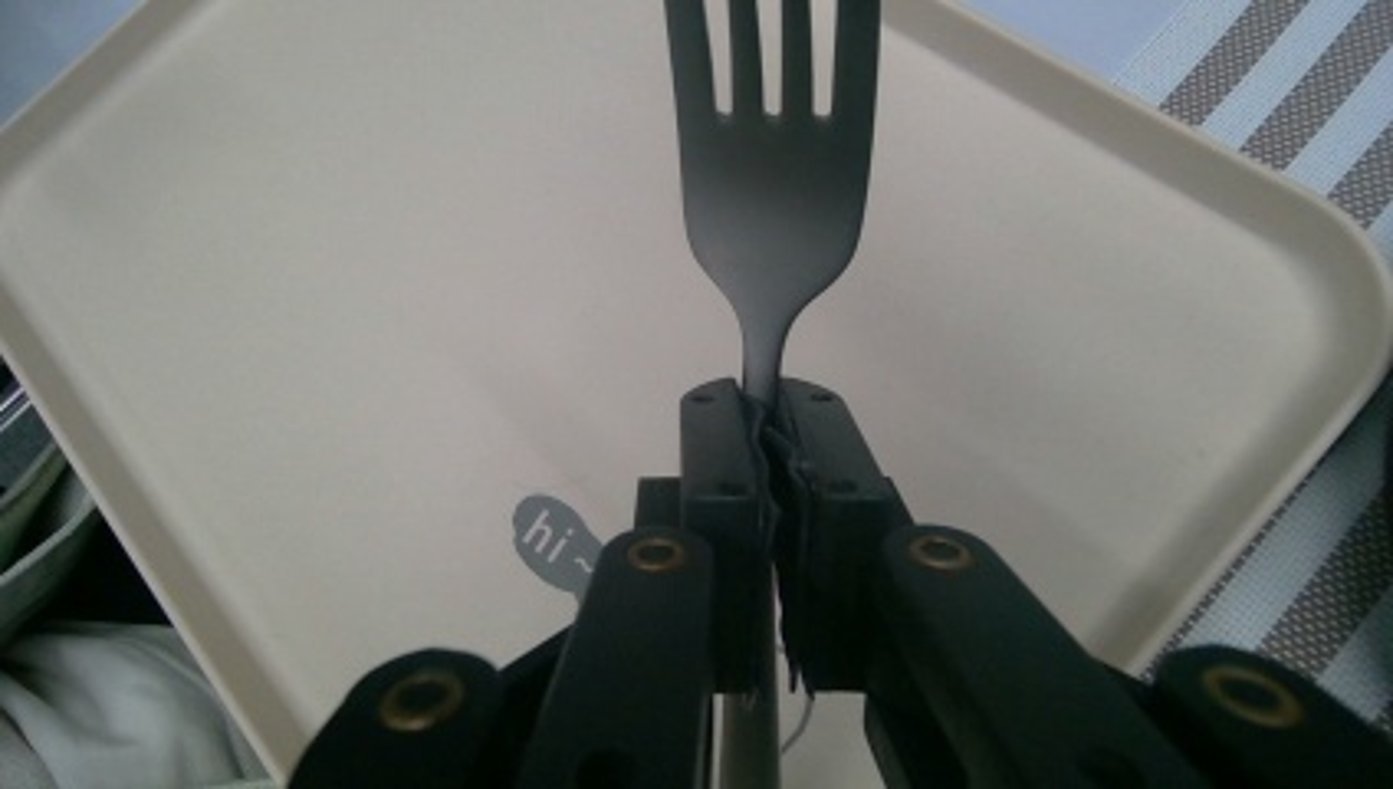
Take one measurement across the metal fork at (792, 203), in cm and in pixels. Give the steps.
Real size ≈ 2.5 cm
Endpoints: (685, 203), (862, 203)
Size in pixels = 862 − 685 = 177 px
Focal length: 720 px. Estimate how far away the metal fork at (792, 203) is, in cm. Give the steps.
Distance = focal length × real size / size in pixels = 720 × 2.5 / 177 = 10.2 cm
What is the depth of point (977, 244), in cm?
18.8
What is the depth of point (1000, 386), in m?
0.177
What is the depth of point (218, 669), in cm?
18.5
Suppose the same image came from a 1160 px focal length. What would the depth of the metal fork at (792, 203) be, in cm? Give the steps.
Distance = focal length × real size / size in pixels = 1160 × 2.5 / 177 = 16.4 cm
